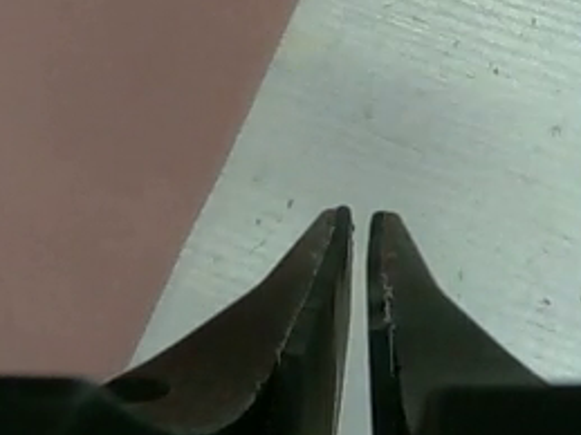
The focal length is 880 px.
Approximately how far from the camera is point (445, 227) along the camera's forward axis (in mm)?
250

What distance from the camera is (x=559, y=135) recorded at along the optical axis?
242 millimetres

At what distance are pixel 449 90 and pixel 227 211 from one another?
7.2cm

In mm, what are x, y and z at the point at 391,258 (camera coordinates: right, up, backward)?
(14, -6, -122)

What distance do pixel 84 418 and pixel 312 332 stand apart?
0.206 ft

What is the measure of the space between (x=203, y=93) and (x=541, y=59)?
0.096 m

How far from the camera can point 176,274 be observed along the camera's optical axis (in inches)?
10.28

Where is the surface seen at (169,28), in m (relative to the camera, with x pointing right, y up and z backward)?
(-0.033, 0.053, -0.247)

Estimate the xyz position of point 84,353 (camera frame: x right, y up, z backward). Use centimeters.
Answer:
(-5.9, -3.9, -26.7)

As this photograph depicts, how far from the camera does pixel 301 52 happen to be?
246 millimetres

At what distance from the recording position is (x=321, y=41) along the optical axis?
24.4 cm

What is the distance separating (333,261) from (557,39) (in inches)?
5.68

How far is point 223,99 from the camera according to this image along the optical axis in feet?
0.819

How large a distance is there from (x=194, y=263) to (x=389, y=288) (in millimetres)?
156

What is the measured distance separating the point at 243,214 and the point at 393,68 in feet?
0.196

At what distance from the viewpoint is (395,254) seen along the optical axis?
0.408 feet

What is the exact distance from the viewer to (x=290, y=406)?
0.073m

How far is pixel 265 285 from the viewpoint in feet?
0.367
